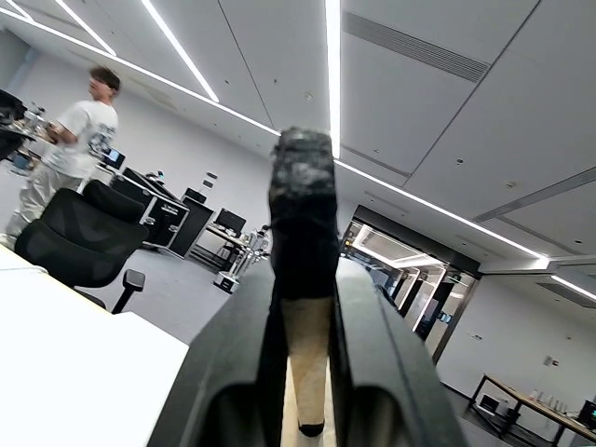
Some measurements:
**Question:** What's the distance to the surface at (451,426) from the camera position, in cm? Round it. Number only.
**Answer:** 4

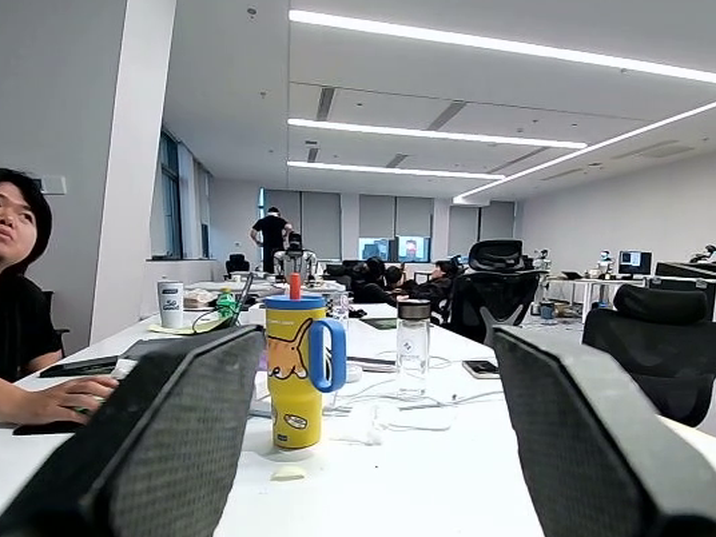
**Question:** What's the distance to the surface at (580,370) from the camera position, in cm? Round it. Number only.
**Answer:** 6

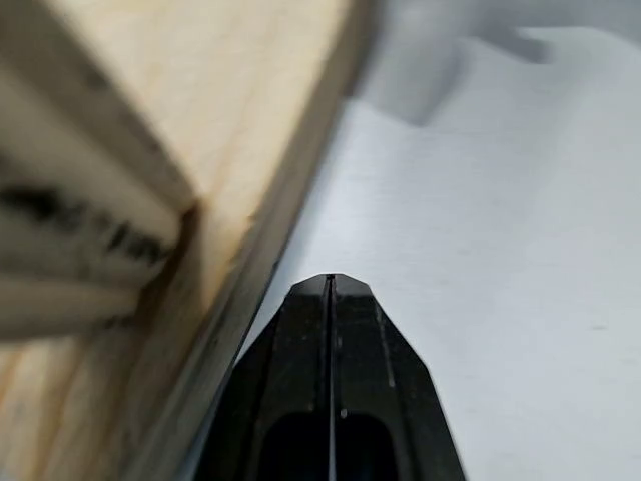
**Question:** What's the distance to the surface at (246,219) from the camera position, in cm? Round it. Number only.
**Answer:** 7

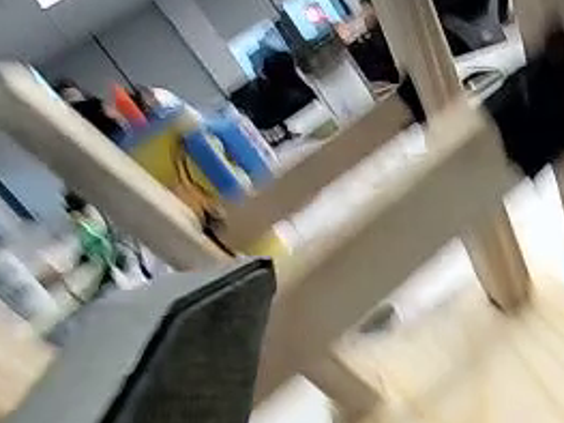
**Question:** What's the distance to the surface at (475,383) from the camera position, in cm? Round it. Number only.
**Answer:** 30

